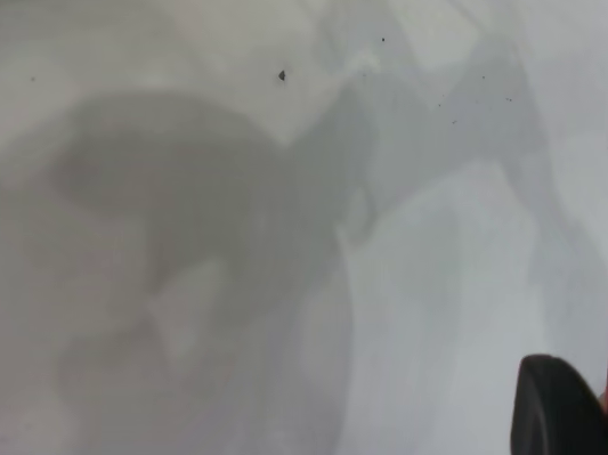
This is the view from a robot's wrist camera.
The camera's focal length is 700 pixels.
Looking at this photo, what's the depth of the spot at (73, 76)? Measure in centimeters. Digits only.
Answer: 25.1
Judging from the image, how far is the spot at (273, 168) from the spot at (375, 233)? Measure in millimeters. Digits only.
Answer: 72
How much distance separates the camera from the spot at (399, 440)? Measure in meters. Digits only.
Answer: 0.351
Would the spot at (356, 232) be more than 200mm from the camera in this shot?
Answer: Yes.
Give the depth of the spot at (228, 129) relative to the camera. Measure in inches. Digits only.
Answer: 11.6
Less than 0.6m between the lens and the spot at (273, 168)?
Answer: Yes.
